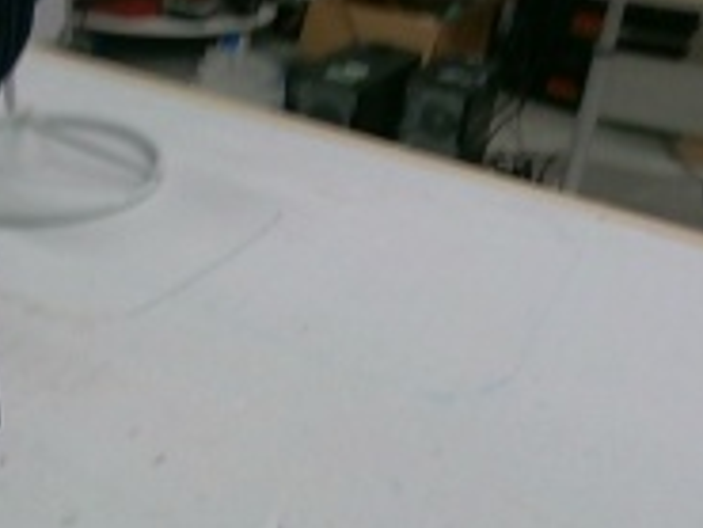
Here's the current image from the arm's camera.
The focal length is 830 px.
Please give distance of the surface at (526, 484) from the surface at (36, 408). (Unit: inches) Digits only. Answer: 6.1
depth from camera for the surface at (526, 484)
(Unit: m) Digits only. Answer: 0.259
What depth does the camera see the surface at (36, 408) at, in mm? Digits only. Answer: 257
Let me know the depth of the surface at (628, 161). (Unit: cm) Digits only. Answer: 250.7
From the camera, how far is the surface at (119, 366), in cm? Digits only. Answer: 28.2
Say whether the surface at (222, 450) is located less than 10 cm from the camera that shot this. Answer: No.
